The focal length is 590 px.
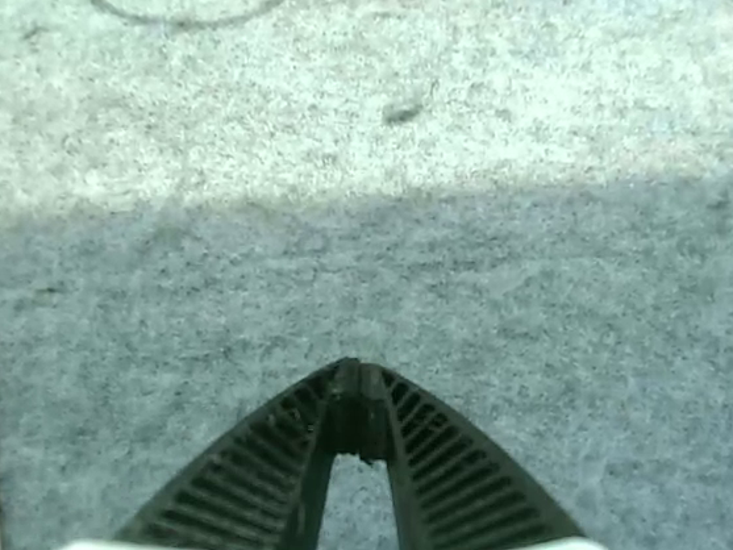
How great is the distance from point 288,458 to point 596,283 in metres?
0.114

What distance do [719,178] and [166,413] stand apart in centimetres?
17.9

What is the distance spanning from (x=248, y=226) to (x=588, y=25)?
0.435ft

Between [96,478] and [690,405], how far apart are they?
0.533 feet

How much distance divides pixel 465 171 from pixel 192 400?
104mm

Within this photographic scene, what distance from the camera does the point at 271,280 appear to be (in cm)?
17.5

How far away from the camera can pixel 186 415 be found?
165mm

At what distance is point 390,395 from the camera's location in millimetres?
116

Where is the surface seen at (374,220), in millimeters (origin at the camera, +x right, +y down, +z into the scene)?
(2, -17, 179)

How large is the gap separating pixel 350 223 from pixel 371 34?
0.220ft

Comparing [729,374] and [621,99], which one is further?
[621,99]

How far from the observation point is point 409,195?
7.12 inches

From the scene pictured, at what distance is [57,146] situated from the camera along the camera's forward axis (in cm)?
18.7

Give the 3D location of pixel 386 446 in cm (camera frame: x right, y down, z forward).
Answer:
(0.4, 3.2, 11.1)

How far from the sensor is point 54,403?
16.7cm

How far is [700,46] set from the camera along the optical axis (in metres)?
0.194

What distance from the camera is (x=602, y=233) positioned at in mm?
177

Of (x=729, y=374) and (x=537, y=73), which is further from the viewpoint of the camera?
(x=537, y=73)

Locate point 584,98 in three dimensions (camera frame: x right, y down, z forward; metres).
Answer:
(0.071, -0.058, 0.190)

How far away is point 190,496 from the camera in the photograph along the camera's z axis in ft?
0.292

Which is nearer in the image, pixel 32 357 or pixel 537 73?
pixel 32 357
